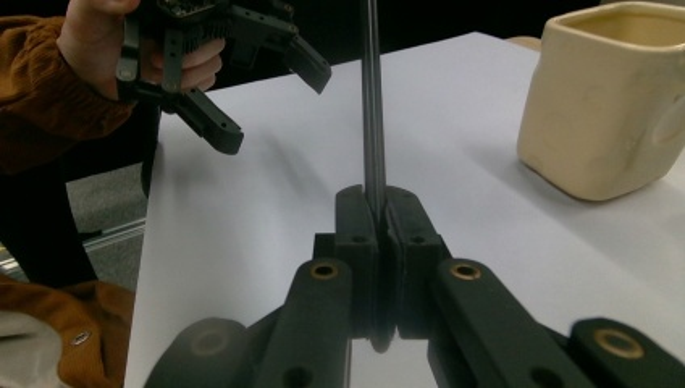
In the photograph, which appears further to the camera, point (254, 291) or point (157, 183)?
point (157, 183)

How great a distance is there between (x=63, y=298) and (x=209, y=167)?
159 mm

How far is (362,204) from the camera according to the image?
0.335ft

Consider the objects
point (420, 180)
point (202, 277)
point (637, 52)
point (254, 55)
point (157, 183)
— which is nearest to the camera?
point (637, 52)

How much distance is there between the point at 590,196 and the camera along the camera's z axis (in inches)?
9.45

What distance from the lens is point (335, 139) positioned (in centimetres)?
35.4

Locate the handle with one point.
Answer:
(372,105)

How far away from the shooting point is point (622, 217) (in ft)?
0.772

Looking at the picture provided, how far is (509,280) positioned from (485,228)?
44 millimetres

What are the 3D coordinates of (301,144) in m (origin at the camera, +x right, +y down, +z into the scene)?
(-0.041, -0.049, 0.353)

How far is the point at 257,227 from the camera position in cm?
26.6

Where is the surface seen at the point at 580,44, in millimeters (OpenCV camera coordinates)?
(141, -88, 206)

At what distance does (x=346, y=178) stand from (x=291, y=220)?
6.3 centimetres

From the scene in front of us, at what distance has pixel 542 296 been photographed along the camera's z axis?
0.646ft

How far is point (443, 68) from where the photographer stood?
1.537 feet

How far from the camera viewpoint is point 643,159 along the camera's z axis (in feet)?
0.728

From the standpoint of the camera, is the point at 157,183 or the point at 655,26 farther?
the point at 157,183

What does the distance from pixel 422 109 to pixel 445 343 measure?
13.61 inches
